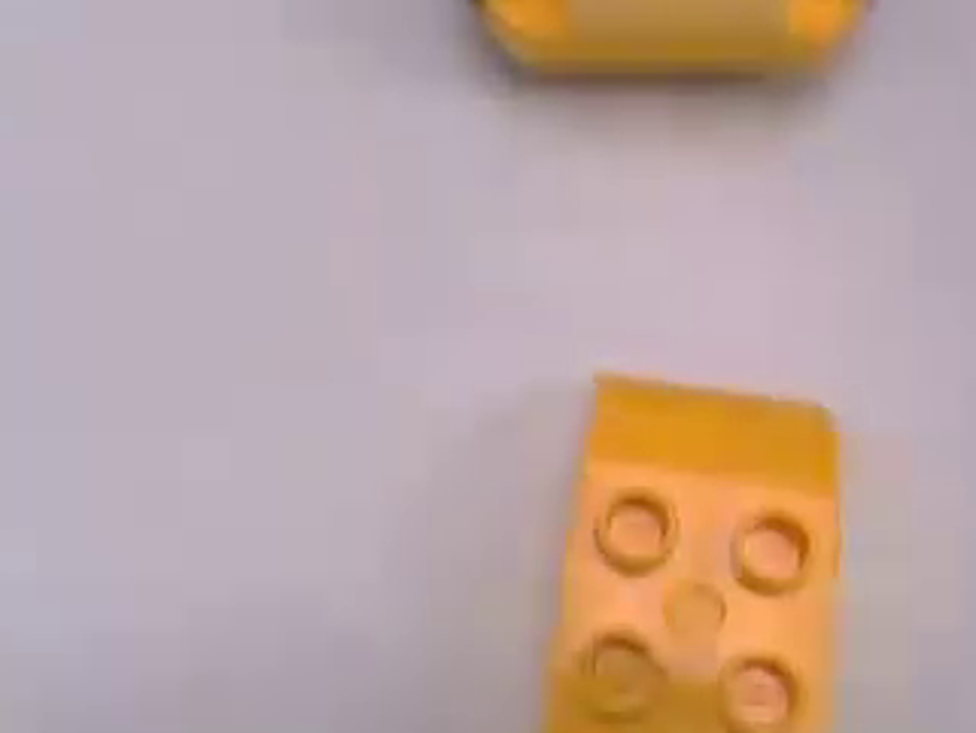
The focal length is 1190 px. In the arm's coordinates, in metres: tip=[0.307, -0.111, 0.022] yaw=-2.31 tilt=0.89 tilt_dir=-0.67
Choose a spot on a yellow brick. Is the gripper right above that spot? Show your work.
Yellow brick: at (685, 652)
Spot straight below the gripper: (585, 710)
Offset right in the picture ≈ 0.012 m
Offset up in the picture ≈ 0.006 m
Picture right, in the arm's axes = (cos(yaw), sin(yaw)) = (cos(-2.31), sin(-2.31)) = (-0.674, -0.739)
Picture up, in the arm's axes = (-sin(yaw), cos(yaw)) = (0.739, -0.674)
Move = offset right × picture right + offset up × picture up = 0.012 × (-0.674, -0.739) + 0.006 × (0.739, -0.674) = (-0.004, -0.013) m
New position = tip + move = (0.307, -0.111) + (-0.004, -0.013) = (0.303, -0.124) m
Length of the move = √((-0.004)² + (-0.013)²) = 0.014 m
Lined up (within 0.02 m)? 0.014 < 0.02, so yes
